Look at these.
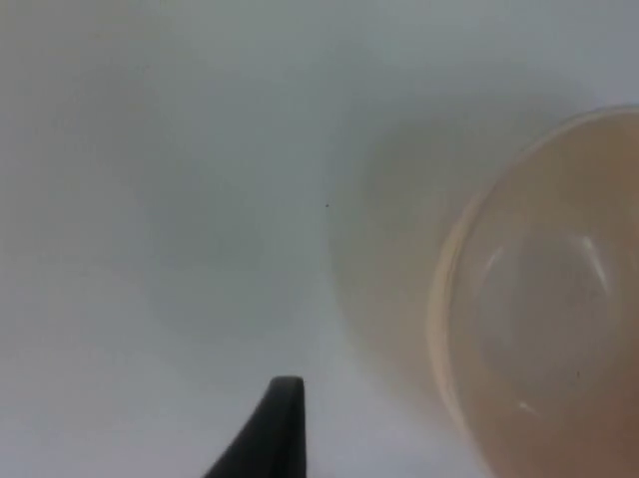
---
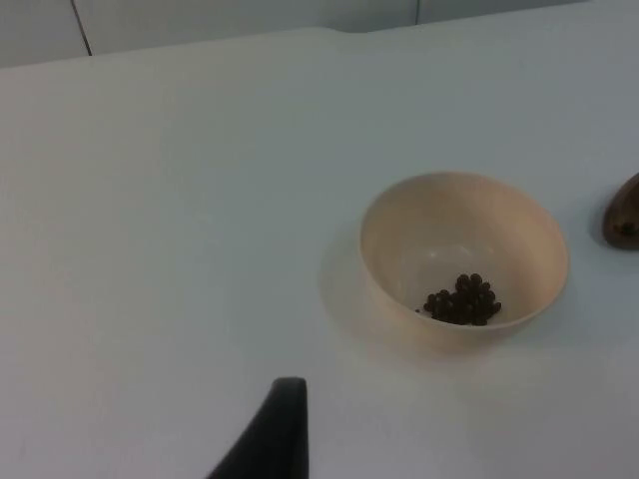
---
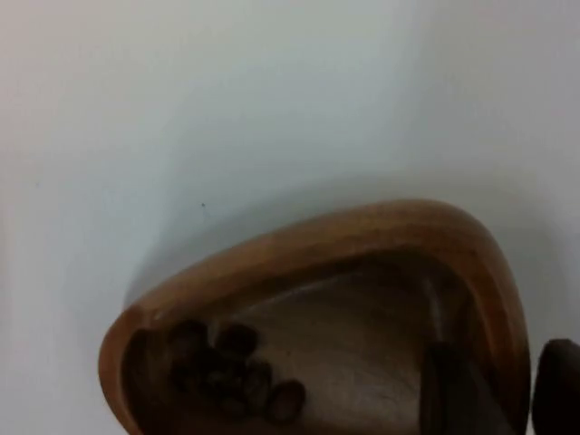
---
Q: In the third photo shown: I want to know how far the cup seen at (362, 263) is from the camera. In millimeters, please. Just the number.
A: 128
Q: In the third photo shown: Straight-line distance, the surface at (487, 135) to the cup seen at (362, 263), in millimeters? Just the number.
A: 41
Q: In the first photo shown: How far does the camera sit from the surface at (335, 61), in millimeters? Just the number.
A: 243
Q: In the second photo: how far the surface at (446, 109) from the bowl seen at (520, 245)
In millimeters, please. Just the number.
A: 221
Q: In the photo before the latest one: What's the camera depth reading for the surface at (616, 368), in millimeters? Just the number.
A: 444
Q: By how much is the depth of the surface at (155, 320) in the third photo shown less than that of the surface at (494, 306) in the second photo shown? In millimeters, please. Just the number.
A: 332
